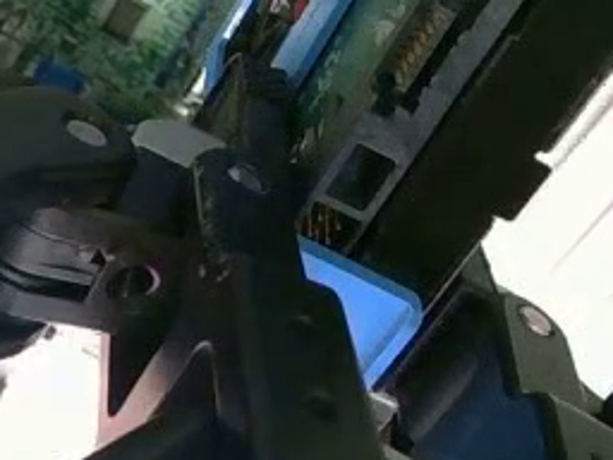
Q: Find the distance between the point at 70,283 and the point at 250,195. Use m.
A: 0.023 m.
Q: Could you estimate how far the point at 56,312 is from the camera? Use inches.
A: 4.2 in.
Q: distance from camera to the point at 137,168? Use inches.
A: 4.5 in.
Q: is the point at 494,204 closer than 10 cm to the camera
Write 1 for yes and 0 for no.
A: 0
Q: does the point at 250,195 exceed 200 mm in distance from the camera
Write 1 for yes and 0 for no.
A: 0
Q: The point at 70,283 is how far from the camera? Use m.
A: 0.107 m.
